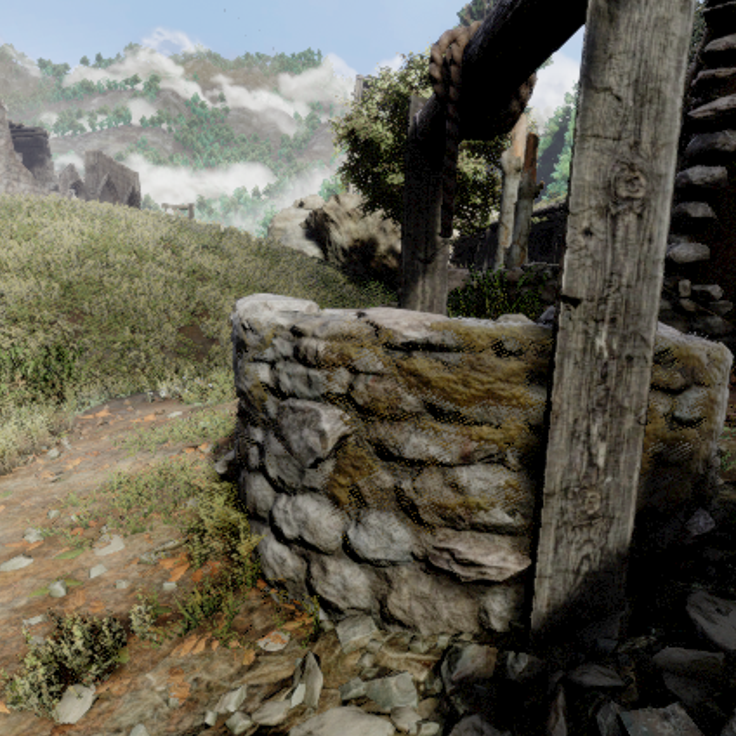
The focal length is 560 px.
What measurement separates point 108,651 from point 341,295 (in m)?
11.5

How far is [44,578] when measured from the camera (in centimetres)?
227

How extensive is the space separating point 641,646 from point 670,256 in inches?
143

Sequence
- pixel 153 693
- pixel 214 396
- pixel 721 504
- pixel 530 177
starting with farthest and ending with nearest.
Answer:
pixel 530 177 > pixel 214 396 > pixel 721 504 > pixel 153 693

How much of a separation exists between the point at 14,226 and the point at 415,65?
12.2 m

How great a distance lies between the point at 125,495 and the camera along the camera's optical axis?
9.28ft

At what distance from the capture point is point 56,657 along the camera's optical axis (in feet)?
5.77

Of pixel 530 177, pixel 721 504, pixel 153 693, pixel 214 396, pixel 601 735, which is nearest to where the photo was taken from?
pixel 601 735

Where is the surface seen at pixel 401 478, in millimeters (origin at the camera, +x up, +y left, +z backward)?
(-314, -101, -1542)

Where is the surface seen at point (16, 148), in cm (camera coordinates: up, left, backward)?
(1410, 2256, -4032)

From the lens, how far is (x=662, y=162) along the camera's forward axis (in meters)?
1.36

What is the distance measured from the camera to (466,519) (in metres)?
1.49

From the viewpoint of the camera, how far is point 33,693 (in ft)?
5.05

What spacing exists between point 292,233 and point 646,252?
29087 millimetres

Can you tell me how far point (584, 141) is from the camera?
1.33 meters

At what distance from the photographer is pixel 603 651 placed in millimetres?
1363

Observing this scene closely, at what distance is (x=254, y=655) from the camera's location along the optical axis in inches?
63.2

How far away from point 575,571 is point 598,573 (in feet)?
0.23

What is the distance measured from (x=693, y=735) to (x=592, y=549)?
473 mm

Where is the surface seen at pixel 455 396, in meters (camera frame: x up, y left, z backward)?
(-0.08, -0.24, -1.46)

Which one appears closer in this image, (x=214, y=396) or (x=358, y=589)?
(x=358, y=589)

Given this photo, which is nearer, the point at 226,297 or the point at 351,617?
the point at 351,617

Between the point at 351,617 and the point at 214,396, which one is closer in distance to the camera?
the point at 351,617
